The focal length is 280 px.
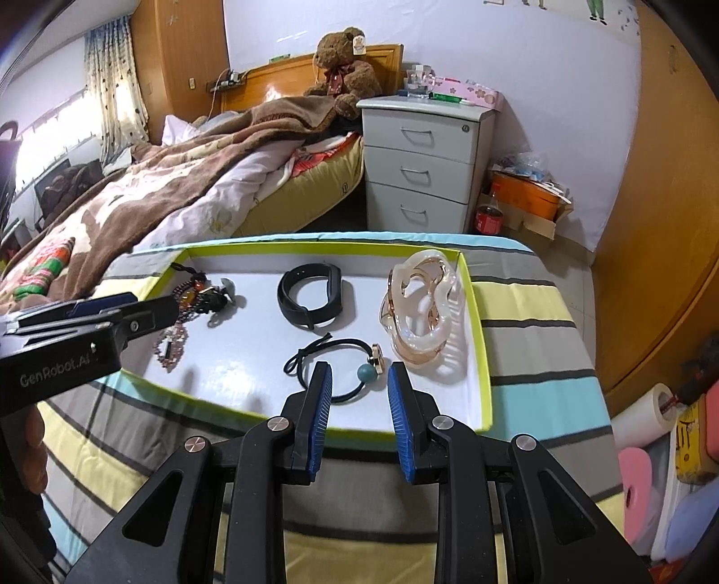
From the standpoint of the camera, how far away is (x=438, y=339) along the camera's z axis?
6.15 inches

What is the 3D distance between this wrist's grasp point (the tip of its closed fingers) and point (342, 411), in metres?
0.045

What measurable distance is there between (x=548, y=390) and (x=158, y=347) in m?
0.313

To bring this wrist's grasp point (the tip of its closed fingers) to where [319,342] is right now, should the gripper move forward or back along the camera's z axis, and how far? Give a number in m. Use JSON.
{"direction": "forward", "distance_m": 0.063}

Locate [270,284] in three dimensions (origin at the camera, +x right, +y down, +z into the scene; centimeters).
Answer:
(-7.8, -1.6, 24.1)

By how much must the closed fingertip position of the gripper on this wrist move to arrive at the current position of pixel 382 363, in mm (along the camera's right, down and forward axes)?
(15, 3, 47)

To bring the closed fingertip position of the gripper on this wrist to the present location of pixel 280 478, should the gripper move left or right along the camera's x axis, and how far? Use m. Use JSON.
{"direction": "left", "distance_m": 0.022}

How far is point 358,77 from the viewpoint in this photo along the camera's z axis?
0.753m

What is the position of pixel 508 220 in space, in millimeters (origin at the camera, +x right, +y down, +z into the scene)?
(557, -301, 883)

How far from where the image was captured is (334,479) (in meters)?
0.132

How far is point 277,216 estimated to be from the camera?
2.341ft

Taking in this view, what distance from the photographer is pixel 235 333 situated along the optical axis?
20.4 centimetres

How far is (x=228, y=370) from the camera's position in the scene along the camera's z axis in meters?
0.180

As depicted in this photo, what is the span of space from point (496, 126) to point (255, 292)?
46.19 inches

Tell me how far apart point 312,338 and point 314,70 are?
151.3 centimetres

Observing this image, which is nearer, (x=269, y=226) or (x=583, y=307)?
(x=269, y=226)

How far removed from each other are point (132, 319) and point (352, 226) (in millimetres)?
1121

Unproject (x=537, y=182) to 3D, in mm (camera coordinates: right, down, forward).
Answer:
(691, -461, 828)

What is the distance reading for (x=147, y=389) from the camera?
0.551ft

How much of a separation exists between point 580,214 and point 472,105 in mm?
674

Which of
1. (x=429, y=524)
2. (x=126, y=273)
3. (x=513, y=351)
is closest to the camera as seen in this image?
(x=429, y=524)

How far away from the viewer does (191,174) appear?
718 millimetres

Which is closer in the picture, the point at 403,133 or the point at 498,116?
the point at 403,133

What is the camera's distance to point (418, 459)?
6.7 centimetres

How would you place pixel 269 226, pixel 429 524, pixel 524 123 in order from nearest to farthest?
pixel 429 524 < pixel 269 226 < pixel 524 123

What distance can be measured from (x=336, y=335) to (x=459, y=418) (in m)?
0.104

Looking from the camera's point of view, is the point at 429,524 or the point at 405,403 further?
the point at 429,524
